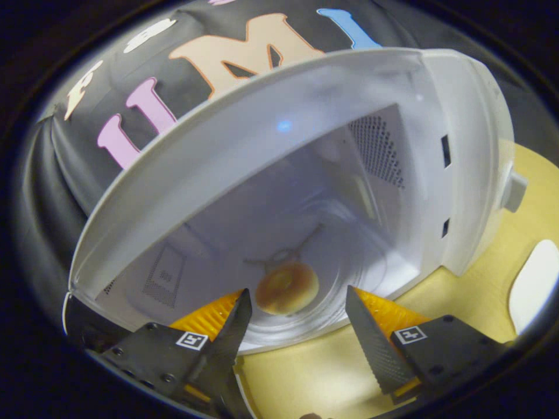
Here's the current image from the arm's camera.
depth of the spot at 356,216
(in cm) That's 24 centimetres.
In this image, which is closer: the spot at 193,177 or the spot at 313,320? The spot at 193,177 is closer to the camera.
Who's closer to the camera, the spot at 339,263 or the spot at 275,154? the spot at 275,154
How far off is the spot at 356,216 from the spot at 391,329 (cm)? Roughly 19 centimetres in a straight line.
Give the depth of the spot at 439,132 relative to the camera. (in cm) It's 7 centimetres away.
